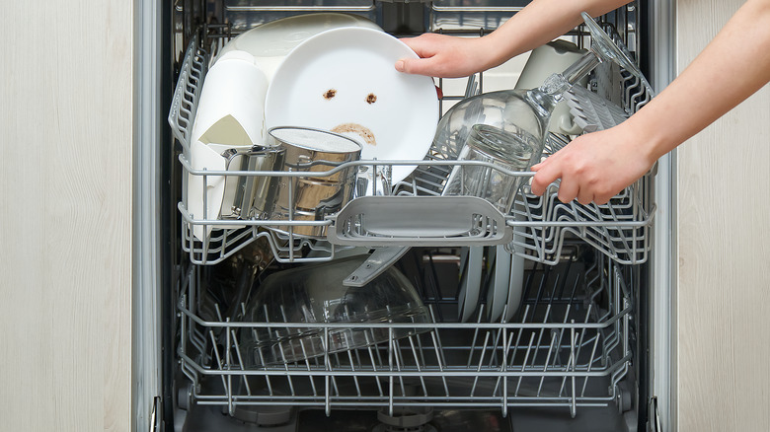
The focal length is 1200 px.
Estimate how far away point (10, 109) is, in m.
1.272
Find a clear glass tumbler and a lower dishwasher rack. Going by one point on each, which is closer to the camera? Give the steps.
Clear glass tumbler: at (496, 156), depth ≈ 125.2 cm
Lower dishwasher rack: at (433, 359), depth ≈ 152.9 cm
Comparison: 125.2 < 152.9
Answer: clear glass tumbler
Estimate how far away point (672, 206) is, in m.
1.288
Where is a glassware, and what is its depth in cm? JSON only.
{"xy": [526, 102], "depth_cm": 132.2}
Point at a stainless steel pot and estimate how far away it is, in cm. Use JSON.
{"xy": [318, 178], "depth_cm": 121.2}
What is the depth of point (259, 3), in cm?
154.0
